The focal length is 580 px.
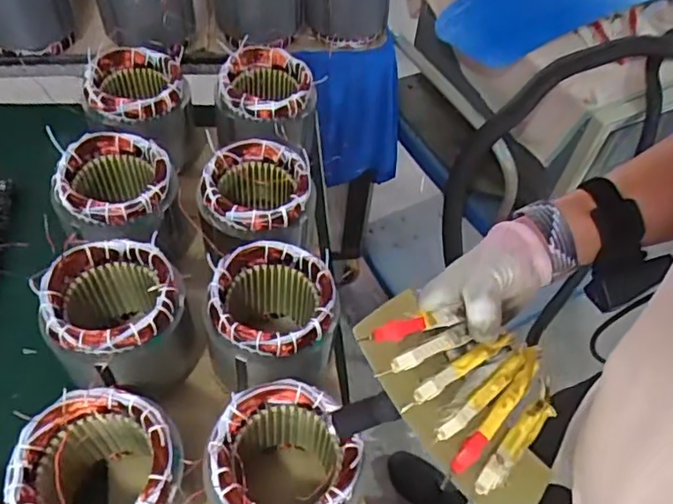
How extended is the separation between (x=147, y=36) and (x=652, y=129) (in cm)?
88.9

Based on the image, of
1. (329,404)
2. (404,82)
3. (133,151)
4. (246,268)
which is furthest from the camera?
(404,82)

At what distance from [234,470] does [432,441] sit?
218mm

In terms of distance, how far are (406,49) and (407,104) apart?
13.9cm

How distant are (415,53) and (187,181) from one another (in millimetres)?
581

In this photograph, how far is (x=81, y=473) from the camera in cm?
64.9

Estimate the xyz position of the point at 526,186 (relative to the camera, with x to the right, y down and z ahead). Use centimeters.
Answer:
(34.9, -12.1, 107.1)

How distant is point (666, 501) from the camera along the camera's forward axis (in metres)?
0.310

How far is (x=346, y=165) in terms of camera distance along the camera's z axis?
1.277m

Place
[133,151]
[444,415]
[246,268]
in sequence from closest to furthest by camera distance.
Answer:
[444,415], [246,268], [133,151]

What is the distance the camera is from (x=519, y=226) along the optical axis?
1.588 ft

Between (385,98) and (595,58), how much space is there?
40.2 centimetres

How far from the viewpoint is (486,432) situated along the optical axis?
399 millimetres

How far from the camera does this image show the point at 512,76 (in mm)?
1064

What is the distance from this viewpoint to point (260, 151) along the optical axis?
0.802 m

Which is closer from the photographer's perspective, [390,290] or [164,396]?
[164,396]

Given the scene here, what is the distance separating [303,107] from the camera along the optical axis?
890mm

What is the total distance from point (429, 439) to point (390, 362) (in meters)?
0.058

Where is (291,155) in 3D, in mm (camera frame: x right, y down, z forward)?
(-61, -131, 790)

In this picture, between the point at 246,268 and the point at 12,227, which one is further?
the point at 12,227

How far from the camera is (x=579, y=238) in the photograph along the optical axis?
502mm

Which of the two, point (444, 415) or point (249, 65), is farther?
point (249, 65)

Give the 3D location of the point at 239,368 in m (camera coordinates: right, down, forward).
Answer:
(-0.105, 0.127, 0.631)
